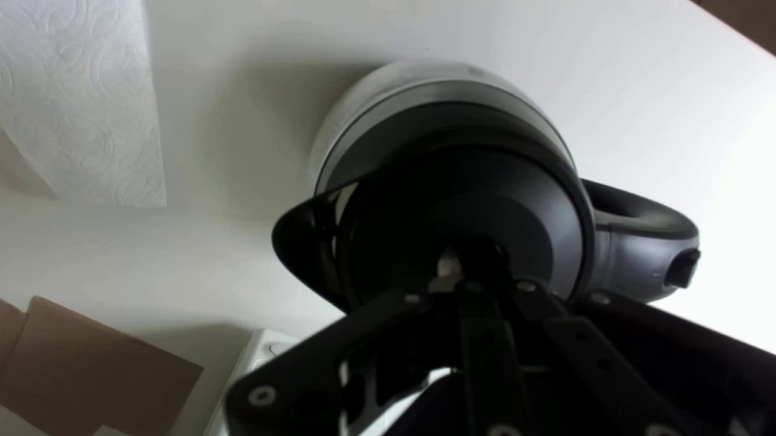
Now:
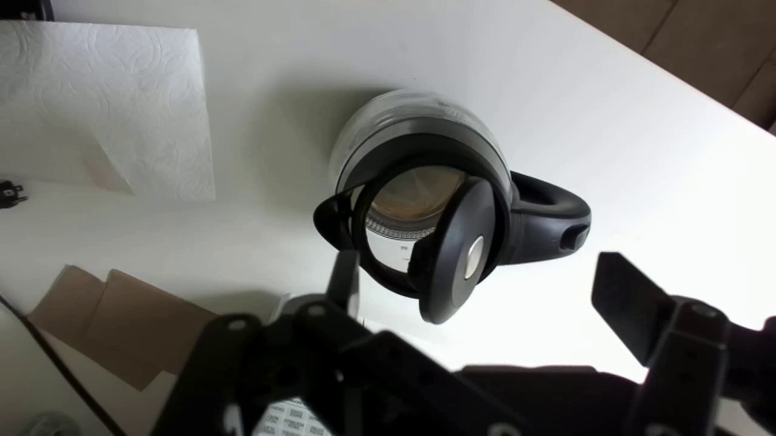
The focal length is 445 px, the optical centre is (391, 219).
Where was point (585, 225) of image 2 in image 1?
[695, 249]
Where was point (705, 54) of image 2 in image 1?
hidden
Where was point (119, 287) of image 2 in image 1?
[43, 320]
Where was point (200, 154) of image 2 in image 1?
[144, 148]
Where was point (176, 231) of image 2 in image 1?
[116, 247]
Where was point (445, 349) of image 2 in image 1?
hidden
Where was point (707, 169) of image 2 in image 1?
out of view
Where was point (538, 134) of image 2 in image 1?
[587, 125]
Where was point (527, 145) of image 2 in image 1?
[571, 140]
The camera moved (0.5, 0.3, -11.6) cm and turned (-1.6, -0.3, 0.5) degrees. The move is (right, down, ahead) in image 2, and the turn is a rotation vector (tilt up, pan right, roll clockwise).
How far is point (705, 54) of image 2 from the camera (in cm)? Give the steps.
In image 1: hidden, so can't triangulate
Depth: about 126.6 cm
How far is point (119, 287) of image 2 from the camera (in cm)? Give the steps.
In image 1: (43, 320)
Lens distortion: small
Without the rotation = (43, 320) rotated by (1.6, 0.3, -0.5) degrees = (50, 310)
Parallax in x = 50 - 119 = -69 px
Pixels from centre = 50 - 391 = -341 px
Depth = (focal length * move right - pixels from centre * move ahead) / parallax = (445 * 0.5 - (-341) * (-11.6)) / (-69) = (222.5 - 3955.6) / (-69) = -3733.1 / (-69) = 54.1 cm
